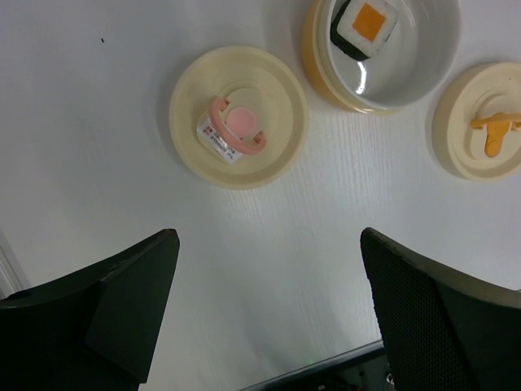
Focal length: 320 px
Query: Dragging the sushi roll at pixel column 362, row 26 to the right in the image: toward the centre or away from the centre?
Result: away from the centre
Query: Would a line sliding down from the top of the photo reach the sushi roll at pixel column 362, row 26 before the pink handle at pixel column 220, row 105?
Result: yes
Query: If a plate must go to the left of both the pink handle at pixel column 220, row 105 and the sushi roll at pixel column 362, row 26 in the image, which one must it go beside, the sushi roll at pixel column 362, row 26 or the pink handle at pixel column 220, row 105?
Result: the pink handle
